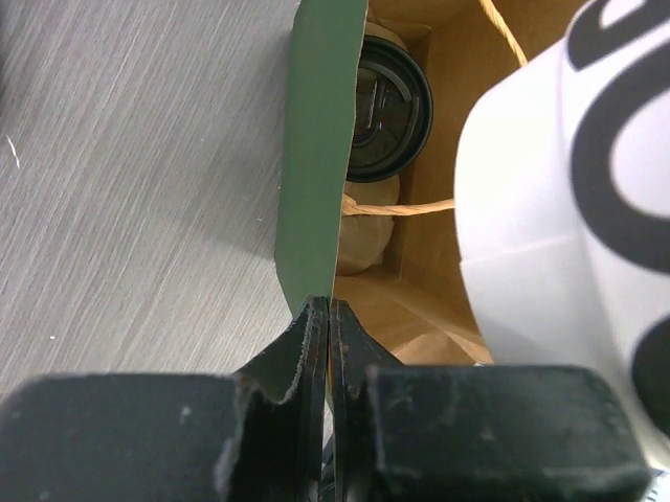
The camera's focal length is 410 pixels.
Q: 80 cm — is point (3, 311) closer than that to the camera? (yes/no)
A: Yes.
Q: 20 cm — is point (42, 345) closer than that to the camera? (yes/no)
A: No.
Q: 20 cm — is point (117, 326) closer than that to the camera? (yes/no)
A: No.
